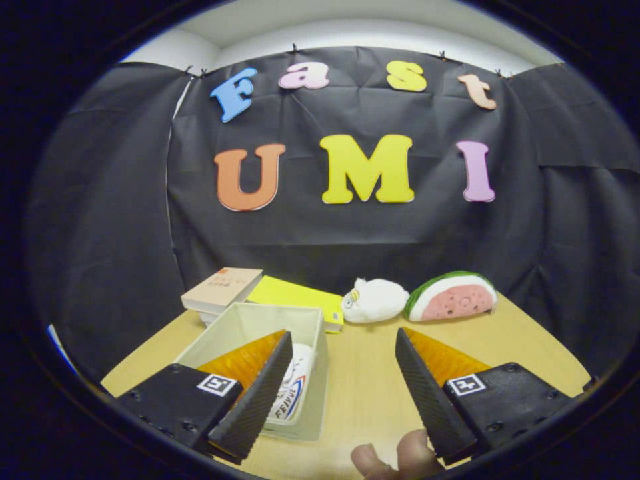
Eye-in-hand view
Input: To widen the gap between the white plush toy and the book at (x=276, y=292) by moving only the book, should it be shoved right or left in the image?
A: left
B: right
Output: A
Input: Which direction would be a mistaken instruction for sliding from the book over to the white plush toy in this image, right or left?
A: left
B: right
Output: A
